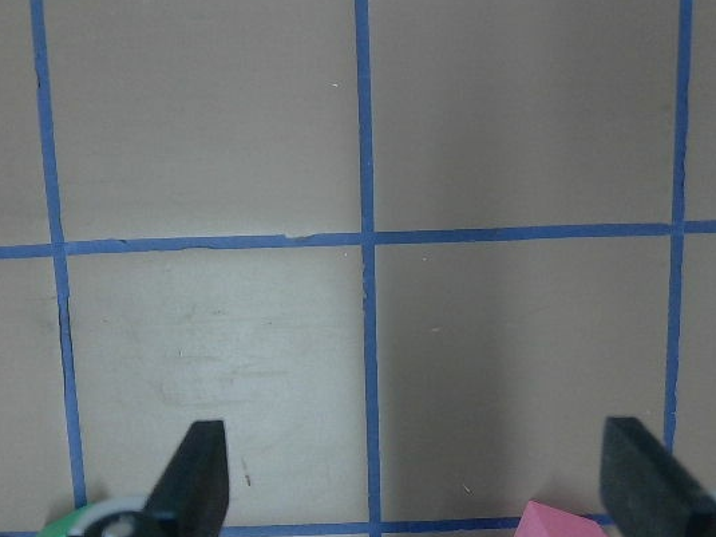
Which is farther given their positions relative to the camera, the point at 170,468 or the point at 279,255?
the point at 279,255

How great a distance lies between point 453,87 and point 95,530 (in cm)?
42.6

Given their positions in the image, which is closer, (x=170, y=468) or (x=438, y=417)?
(x=170, y=468)

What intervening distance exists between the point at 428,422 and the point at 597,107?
0.903ft

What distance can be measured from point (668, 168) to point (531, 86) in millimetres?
122

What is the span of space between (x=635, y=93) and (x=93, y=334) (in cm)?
45.5

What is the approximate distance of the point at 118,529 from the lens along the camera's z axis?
98 mm

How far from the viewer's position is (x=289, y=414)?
19.64 inches

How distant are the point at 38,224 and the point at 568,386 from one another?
43.2 cm

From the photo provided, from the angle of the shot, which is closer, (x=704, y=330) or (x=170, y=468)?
(x=170, y=468)

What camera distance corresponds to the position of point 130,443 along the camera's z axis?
19.78 inches

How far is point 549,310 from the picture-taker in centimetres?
48.8

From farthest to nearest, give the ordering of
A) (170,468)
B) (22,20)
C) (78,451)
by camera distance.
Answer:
1. (78,451)
2. (22,20)
3. (170,468)

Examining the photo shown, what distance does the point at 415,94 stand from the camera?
18.50 inches

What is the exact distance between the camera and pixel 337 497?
506 mm

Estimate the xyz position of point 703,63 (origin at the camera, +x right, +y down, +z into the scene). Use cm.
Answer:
(25.9, -15.3, 46.6)

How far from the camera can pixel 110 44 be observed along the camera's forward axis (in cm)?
46.7

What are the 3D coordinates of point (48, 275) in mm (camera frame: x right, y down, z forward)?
(-239, 5, 487)

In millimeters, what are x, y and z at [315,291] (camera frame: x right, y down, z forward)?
(-33, 18, 487)

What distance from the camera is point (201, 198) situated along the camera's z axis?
0.48 m

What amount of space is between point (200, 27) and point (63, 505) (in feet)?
1.29

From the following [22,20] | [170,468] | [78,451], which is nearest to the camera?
[170,468]

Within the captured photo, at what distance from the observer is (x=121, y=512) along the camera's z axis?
104 mm
